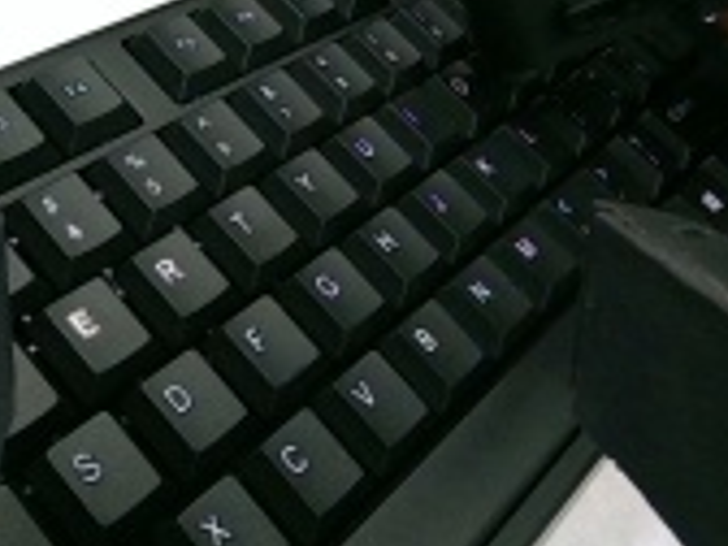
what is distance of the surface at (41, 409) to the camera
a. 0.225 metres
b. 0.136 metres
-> b
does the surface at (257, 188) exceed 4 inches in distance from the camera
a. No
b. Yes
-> b
